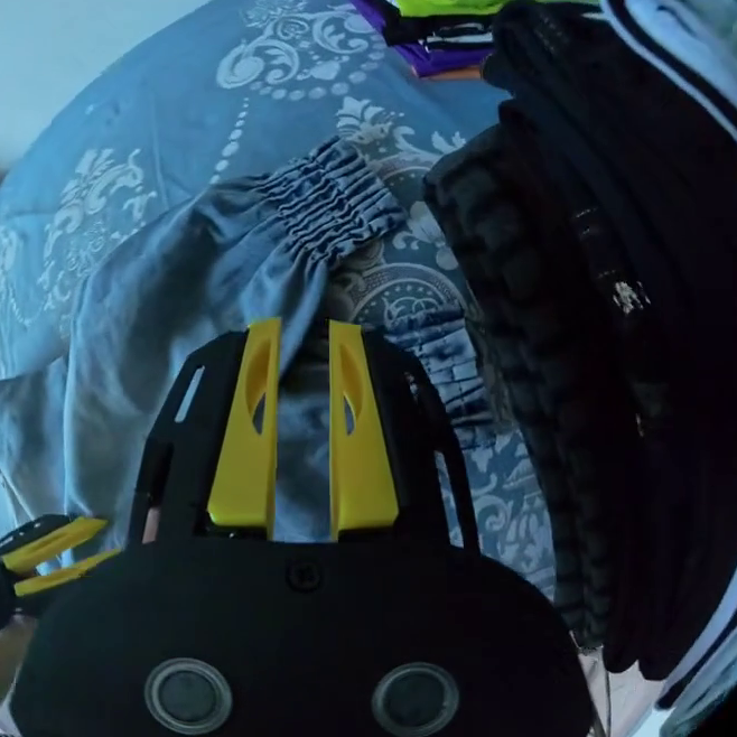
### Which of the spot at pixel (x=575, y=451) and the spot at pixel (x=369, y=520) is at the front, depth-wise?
Going with the spot at pixel (x=369, y=520).

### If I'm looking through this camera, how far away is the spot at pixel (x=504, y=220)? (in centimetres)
15.0cm from the camera.

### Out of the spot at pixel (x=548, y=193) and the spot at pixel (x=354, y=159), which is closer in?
The spot at pixel (x=548, y=193), it seems.

